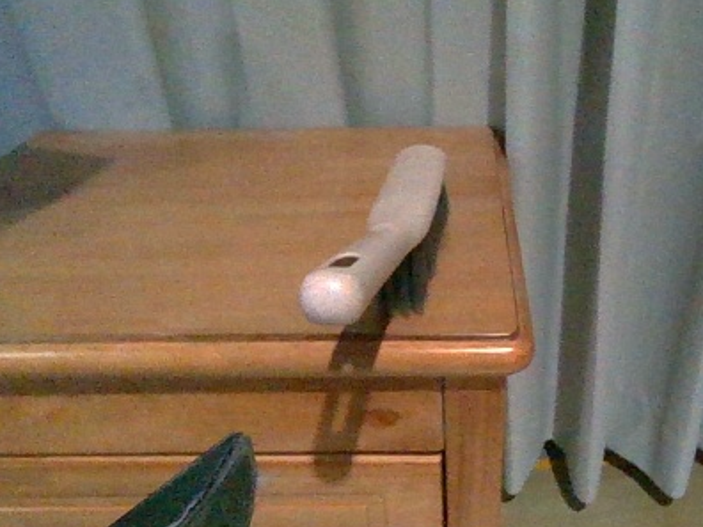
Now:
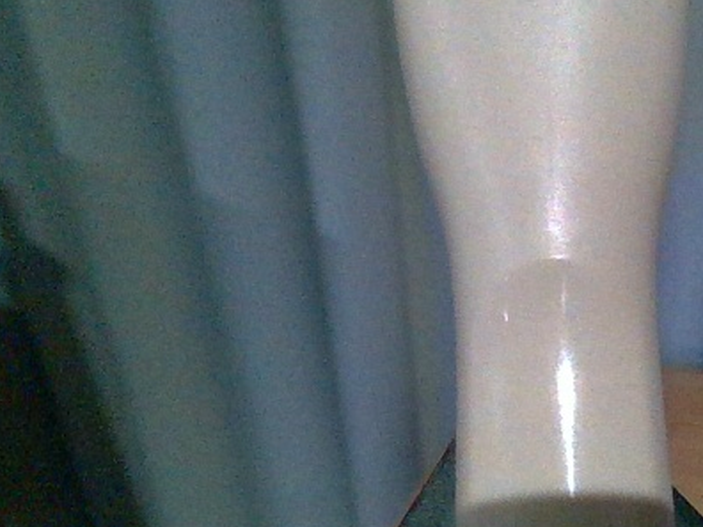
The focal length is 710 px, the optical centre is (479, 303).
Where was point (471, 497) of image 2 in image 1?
moved
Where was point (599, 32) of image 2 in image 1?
out of view
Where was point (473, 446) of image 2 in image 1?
moved
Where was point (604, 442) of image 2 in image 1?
moved
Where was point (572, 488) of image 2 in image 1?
out of view
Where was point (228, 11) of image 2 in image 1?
out of view
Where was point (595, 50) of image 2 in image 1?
out of view
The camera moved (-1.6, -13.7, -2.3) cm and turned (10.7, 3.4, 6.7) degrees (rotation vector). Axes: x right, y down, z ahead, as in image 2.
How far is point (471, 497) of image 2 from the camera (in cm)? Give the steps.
In image 1: it moved, so can't triangulate
Depth ≈ 7.2 cm
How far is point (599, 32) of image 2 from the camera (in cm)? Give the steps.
In image 1: out of view, so can't triangulate
Depth ≈ 7.9 cm
